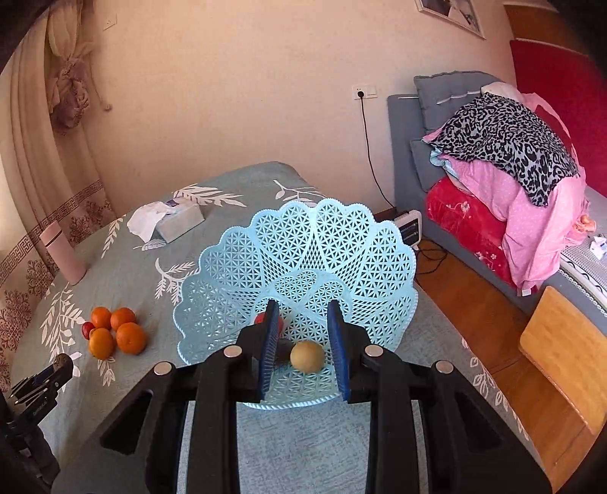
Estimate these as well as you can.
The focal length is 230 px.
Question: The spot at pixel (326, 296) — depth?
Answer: about 22.7 cm

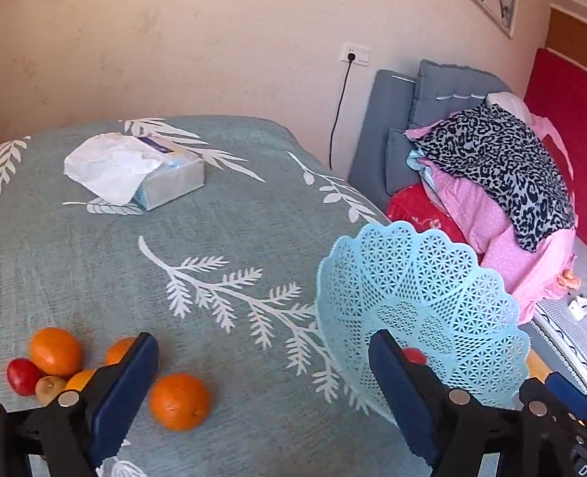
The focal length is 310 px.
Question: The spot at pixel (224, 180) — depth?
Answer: about 40.7 cm

